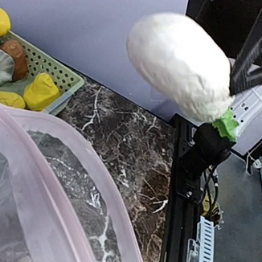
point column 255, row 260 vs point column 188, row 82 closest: Point column 188, row 82
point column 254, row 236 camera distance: 24.4 inches
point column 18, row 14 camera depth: 28.5 inches
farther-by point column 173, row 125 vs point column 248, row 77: 24.1 inches
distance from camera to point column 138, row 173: 22.4 inches
